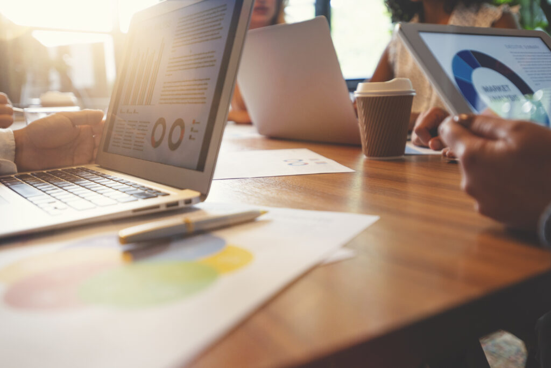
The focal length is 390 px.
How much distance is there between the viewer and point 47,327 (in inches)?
8.6

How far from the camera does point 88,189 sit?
1.70ft

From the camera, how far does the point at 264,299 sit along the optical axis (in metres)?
0.24

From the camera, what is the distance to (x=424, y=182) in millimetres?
555

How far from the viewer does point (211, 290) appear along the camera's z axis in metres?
0.26

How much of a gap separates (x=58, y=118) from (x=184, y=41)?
368 mm

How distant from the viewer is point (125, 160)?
0.65 meters

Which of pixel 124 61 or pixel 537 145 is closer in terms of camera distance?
pixel 537 145

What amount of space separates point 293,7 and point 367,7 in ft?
1.94

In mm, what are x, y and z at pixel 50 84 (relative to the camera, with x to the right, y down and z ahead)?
(-1881, -827, 3277)

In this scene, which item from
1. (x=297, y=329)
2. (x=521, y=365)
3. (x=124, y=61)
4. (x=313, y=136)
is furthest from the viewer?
(x=521, y=365)

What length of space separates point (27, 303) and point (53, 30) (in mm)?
3453

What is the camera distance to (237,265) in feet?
0.96

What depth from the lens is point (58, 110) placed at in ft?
3.26

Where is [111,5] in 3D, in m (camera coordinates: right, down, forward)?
(-1.37, -1.49, 3.28)

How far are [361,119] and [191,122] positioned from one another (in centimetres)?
37

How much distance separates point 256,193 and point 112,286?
0.29 metres

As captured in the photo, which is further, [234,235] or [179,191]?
[179,191]

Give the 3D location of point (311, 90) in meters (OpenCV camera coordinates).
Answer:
(0.09, -0.23, 0.95)

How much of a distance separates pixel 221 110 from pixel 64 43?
11.5ft

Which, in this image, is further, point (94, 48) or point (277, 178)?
point (94, 48)

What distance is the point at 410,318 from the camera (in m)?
0.22

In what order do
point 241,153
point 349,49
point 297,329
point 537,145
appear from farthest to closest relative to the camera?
point 349,49 → point 241,153 → point 537,145 → point 297,329
